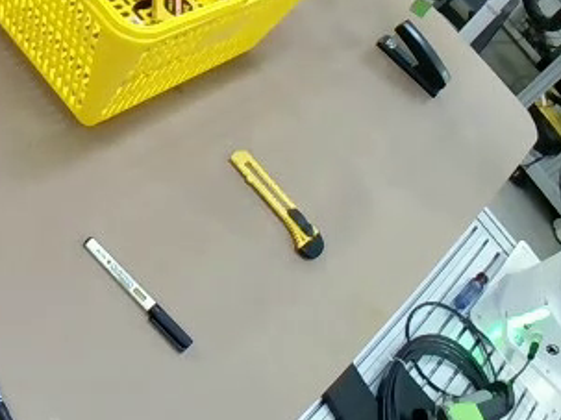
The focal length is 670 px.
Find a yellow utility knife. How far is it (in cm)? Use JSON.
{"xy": [310, 245], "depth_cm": 71.3}
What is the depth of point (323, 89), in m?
0.861
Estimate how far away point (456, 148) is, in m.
0.920
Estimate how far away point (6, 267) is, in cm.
58.0
